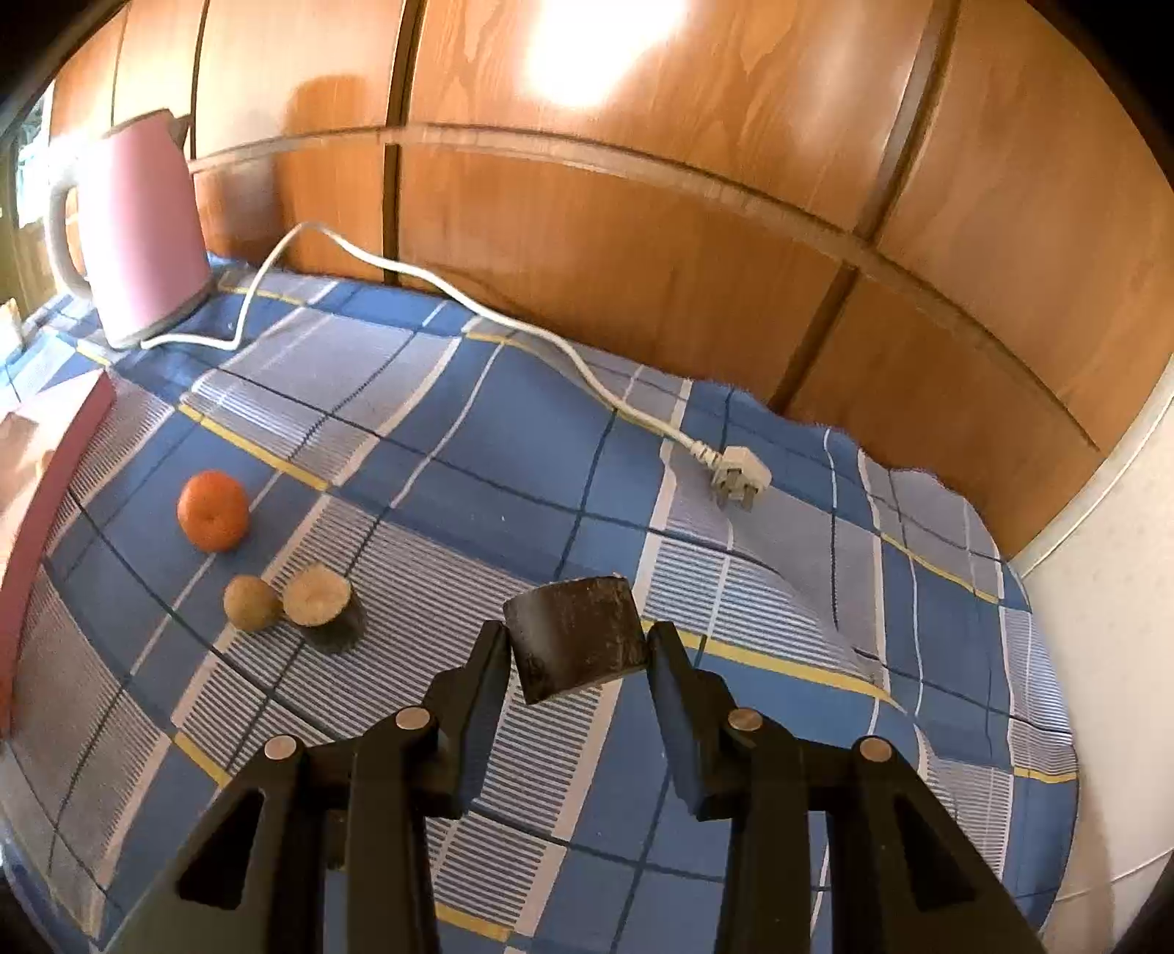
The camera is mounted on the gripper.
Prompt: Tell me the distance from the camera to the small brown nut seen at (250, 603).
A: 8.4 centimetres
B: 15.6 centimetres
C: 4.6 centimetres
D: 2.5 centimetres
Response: B

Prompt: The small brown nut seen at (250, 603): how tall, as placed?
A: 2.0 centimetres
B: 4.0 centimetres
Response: A

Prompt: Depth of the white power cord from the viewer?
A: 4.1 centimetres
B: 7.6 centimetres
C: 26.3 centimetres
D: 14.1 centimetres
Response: C

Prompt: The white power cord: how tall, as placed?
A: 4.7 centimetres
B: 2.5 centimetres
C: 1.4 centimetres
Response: B

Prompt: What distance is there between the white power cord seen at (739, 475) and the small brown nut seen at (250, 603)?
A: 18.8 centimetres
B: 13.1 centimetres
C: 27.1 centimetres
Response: C

